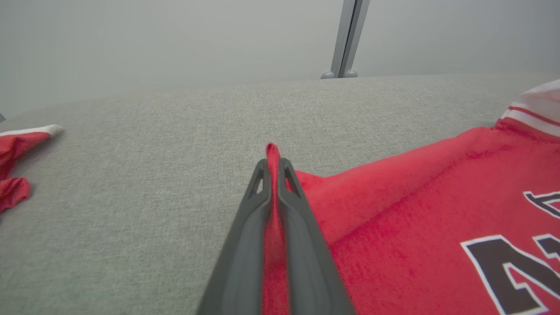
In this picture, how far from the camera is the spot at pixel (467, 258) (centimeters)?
12.9 cm

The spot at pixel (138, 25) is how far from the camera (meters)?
0.470 m

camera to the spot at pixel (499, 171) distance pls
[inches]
7.0 in

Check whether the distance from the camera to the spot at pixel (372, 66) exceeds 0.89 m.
no

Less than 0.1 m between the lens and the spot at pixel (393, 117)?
no

